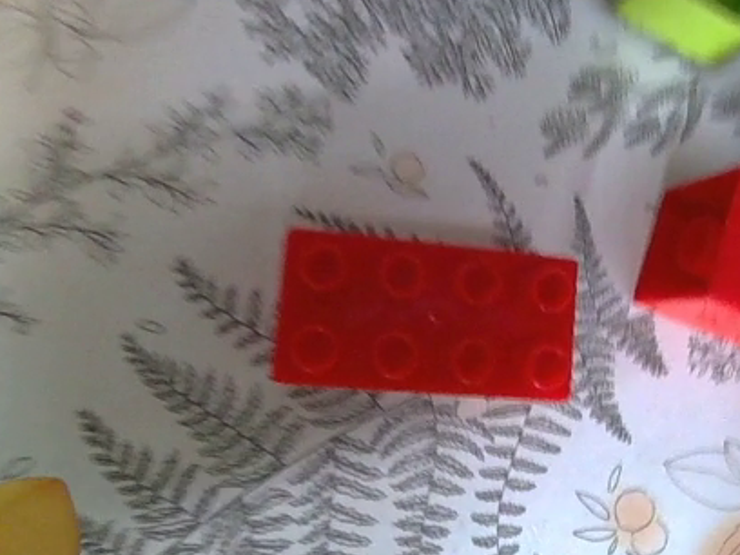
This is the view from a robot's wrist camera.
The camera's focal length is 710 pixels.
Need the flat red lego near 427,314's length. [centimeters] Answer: It measures roughly 6.3 centimeters.
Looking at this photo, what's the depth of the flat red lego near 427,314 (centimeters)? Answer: The camera is 14.6 centimeters from the flat red lego near 427,314.
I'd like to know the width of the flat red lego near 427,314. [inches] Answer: 1.2 inches
